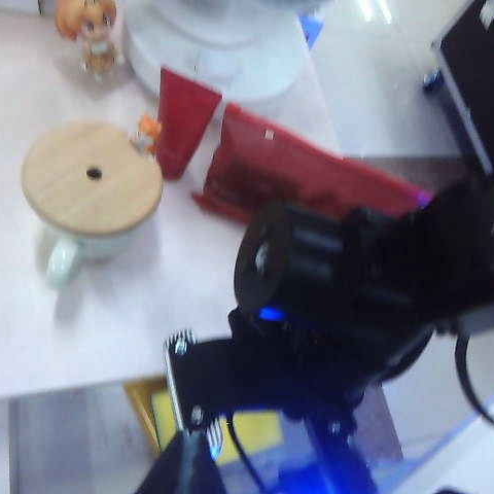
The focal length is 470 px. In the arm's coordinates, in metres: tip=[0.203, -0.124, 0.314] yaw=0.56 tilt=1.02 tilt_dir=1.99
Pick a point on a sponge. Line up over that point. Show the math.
Sponge: pixel (252, 433)
Where the gripper would land: (127, 484)
Offset right in the picture ≈ 0.103 m
Offset up in the picture ≈ 0.043 m
Picture right, in the arm's axes = (cos(yaw), sin(yaw)) = (cos(0.56), sin(0.56)) = (0.847, 0.531)
Picture up, in the arm's axes = (-sin(yaw), cos(yaw)) = (-0.531, 0.847)
Move = offset right × picture right + offset up × picture up = 0.103 × (0.847, 0.531) + 0.043 × (-0.531, 0.847) = (0.064, 0.091) m
Target = tip + move = (0.203, -0.124) + (0.064, 0.091) = (0.267, -0.033) m
Distance to move = √(0.064² + 0.091²) = 0.111 m
Lined up to begin with (within 0.02 m)? 0.111 ≥ 0.02, so no
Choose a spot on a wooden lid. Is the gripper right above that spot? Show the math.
Wooden lid: pixel (94, 197)
Where the gripper would land: (127, 484)
Offset right in the picture ≈ -0.054 m
Offset up in the picture ≈ 0.189 m
Picture right, in the arm's axes = (cos(yaw), sin(yaw)) = (cos(0.56), sin(0.56)) = (0.847, 0.531)
Picture up, in the arm's axes = (-sin(yaw), cos(yaw)) = (-0.531, 0.847)
Move = offset right × picture right + offset up × picture up = -0.054 × (0.847, 0.531) + 0.189 × (-0.531, 0.847) = (-0.146, 0.131) m
Target = tip + move = (0.203, -0.124) + (-0.146, 0.131) = (0.057, 0.007) m
Distance to move = √((-0.146)² + 0.131²) = 0.196 m
Lined up (within 0.02 m)? 0.196 ≥ 0.02, so no
